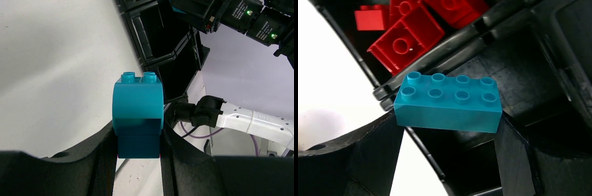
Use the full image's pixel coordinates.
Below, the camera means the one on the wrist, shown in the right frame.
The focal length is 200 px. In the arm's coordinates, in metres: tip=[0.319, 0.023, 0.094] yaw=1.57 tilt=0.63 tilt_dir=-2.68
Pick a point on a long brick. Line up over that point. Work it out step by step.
Long brick: at (447, 99)
Spot straight below the gripper: (448, 112)
Offset right in the image ≈ 0.007 m
Offset up in the image ≈ 0.019 m
Image right, in the arm's axes = (cos(yaw), sin(yaw)) = (cos(1.57), sin(1.57)) = (0.001, 1.000)
Image up, in the arm's axes = (-sin(yaw), cos(yaw)) = (-1.000, 0.001)
Move = offset right * image right + offset up * image up = 0.007 * (0.001, 1.000) + 0.019 * (-1.000, 0.001) = (-0.019, 0.007) m
Goal = tip + move = (0.319, 0.023) + (-0.019, 0.007) = (0.300, 0.030) m
Length of the move = sqrt((-0.019)^2 + 0.007^2) = 0.02025 m
Lined up before moving (within 0.02 m)? 0.02025 >= 0.02, so no
